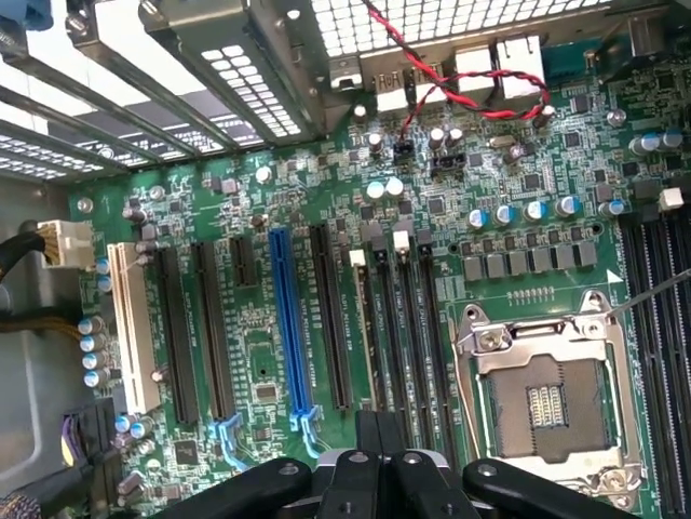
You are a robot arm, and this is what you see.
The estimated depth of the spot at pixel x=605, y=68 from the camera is 195 millimeters.
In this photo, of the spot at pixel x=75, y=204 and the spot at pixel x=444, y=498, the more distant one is the spot at pixel x=75, y=204.
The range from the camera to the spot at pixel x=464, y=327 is 205 millimeters.
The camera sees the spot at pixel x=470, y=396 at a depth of 203 millimeters.
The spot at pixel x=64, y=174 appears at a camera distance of 214 millimeters.
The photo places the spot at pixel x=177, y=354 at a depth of 214 millimeters.
